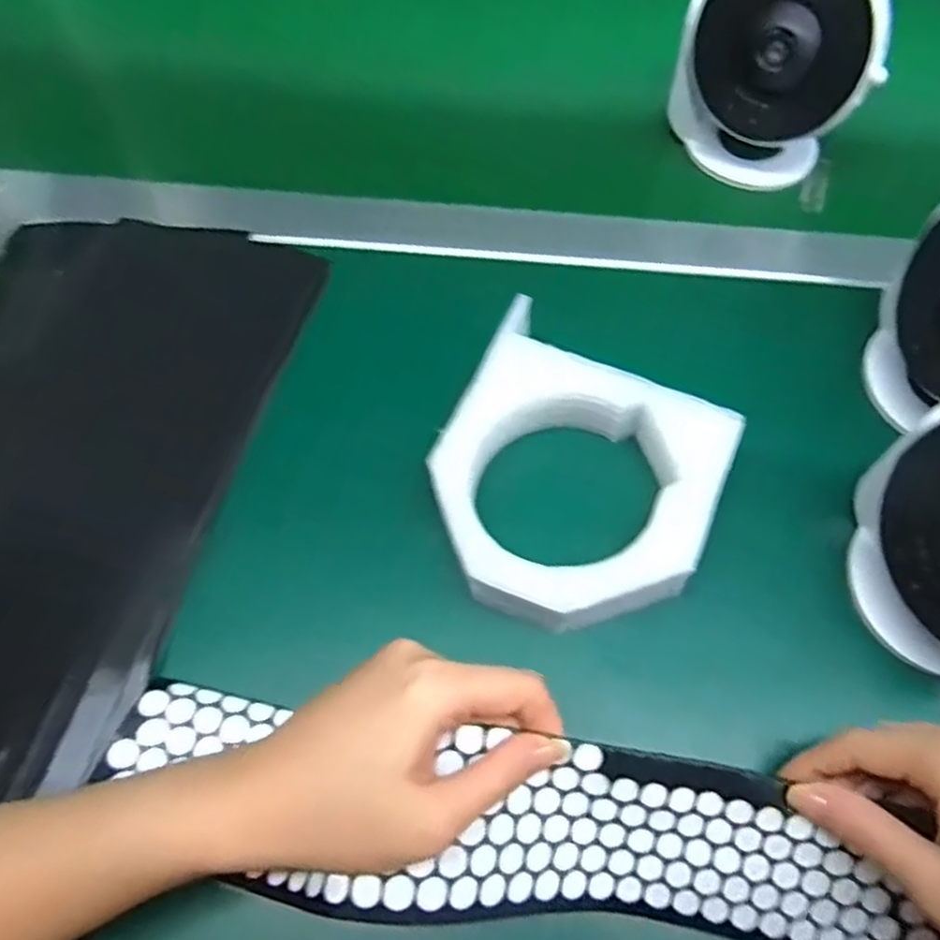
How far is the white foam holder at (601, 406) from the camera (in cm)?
32.9
